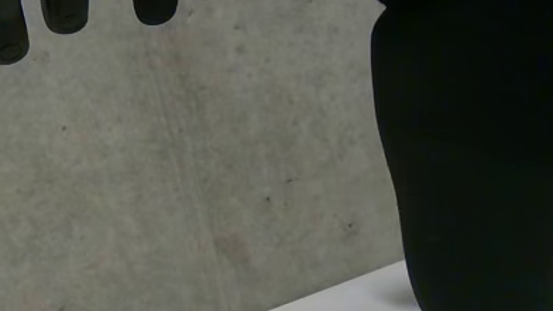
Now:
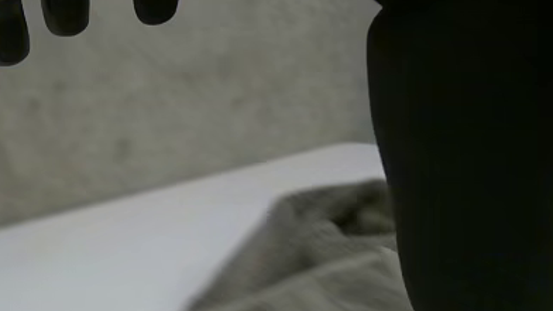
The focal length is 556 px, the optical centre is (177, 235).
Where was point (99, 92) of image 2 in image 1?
[325, 180]
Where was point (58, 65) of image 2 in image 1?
[287, 161]
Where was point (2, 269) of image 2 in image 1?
out of view
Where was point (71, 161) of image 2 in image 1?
[303, 249]
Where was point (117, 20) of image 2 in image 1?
[338, 110]
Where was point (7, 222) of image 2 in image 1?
out of view
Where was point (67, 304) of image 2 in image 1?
out of view
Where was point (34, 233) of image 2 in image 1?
out of view
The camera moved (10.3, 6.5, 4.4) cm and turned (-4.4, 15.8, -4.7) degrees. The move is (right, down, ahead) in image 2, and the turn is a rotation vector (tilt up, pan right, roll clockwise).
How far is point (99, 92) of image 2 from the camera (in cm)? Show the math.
Match in image 1: (325, 180)
Lens distortion: small
Without the rotation = (325, 180) rotated by (4.4, -15.8, 4.7) degrees = (175, 145)
Disparity in x = 175 - 99 = 76 px
Pixels from centre = 175 - 177 = -2 px
Depth = (focal length * move right - pixels from centre * move ahead) / disparity = (556 * 10.3 - (-2) * 4.4) / 76 = (5726.8 - (-8.8)) / 76 = 5735.6 / 76 = 75.5 cm
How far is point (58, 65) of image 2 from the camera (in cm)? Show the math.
Match in image 1: (287, 161)
Lens distortion: small
Without the rotation = (287, 161) rotated by (4.4, -15.8, 4.7) degrees = (140, 121)
Disparity in x = 140 - 58 = 82 px
Pixels from centre = 140 - 177 = -37 px
Depth = (focal length * move right - pixels from centre * move ahead) / disparity = (556 * 10.3 - (-37) * 4.4) / 82 = (5726.8 - (-162.8)) / 82 = 5889.6 / 82 = 71.8 cm
